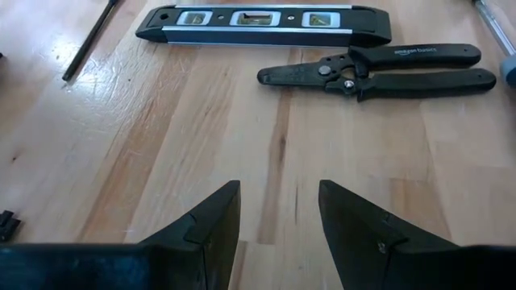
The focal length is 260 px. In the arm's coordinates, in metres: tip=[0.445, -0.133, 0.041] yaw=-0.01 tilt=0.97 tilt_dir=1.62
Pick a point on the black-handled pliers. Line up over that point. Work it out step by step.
Black-handled pliers: pixel (403, 85)
Where the gripper would land: (285, 227)
Error right in the image ≈ 0.088 m
Error up in the image ≈ 0.091 m
Image right, in the arm's axes = (cos(yaw), sin(yaw)) = (cos(-0.01), sin(-0.01)) = (1.000, -0.010)
Image up, in the arm's axes = (-sin(yaw), cos(yaw)) = (0.010, 1.000)
Move = error right · image right + error up · image up = 0.088 · (1.000, -0.010) + 0.091 · (0.010, 1.000) = (0.089, 0.090) m
New position = tip + move = (0.445, -0.133) + (0.089, 0.090) = (0.534, -0.043) m
Length of the move = √(0.089² + 0.090²) = 0.127 m
Lined up before the move (within 0.02 m)? 0.127 ≥ 0.02, so no
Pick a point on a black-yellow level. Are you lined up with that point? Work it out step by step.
Black-yellow level: pixel (262, 23)
Where the gripper would land: (285, 227)
Error right in the image ≈ -0.010 m
Error up in the image ≈ 0.173 m
Image right, in the arm's axes = (cos(yaw), sin(yaw)) = (cos(-0.01), sin(-0.01)) = (1.000, -0.010)
Image up, in the arm's axes = (-sin(yaw), cos(yaw)) = (0.010, 1.000)
Move = error right · image right + error up · image up = -0.010 · (1.000, -0.010) + 0.173 · (0.010, 1.000) = (-0.008, 0.173) m
New position = tip + move = (0.445, -0.133) + (-0.008, 0.173) = (0.437, 0.040) m
Length of the move = √((-0.008)² + 0.173²) = 0.173 m
Lined up (within 0.02 m)? 0.173 ≥ 0.02, so no
